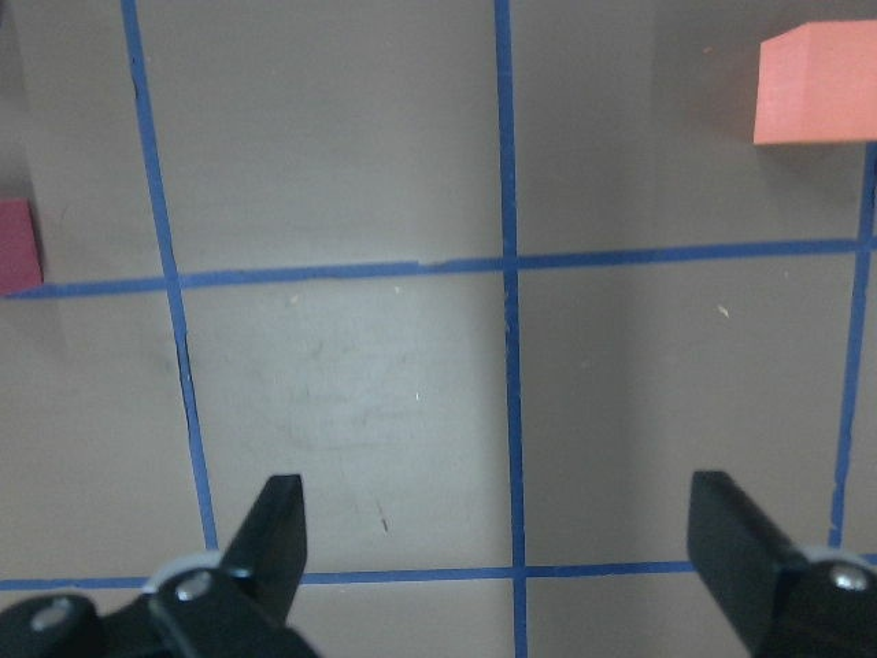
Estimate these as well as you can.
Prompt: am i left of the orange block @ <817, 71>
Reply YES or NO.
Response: YES

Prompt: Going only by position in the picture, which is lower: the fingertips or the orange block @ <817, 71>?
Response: The fingertips

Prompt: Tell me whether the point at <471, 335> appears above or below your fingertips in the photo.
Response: Above

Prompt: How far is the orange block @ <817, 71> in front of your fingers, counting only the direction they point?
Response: Approx. 0.232 meters

